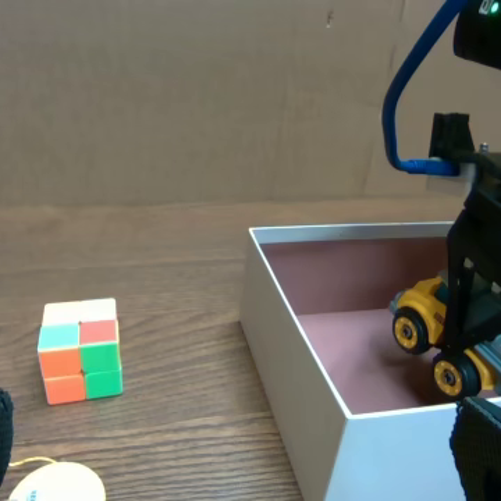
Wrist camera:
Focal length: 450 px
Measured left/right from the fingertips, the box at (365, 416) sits 59 millimeters to the right.
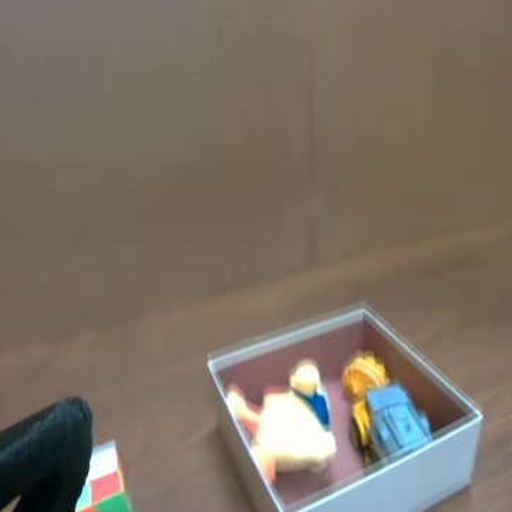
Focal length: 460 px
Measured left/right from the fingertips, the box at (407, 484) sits 73 millimeters to the right.
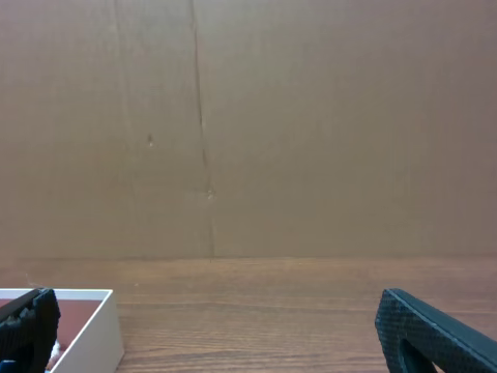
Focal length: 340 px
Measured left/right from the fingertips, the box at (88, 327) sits 129 millimeters to the left.
